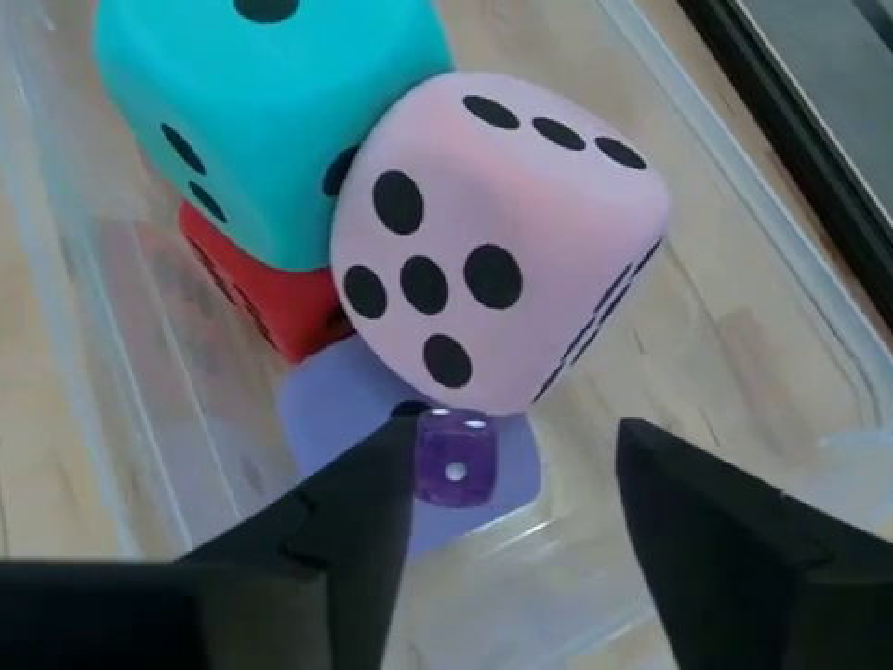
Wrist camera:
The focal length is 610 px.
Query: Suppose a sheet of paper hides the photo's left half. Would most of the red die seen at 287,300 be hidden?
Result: yes
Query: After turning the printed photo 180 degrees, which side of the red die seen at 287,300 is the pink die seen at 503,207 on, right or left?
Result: left
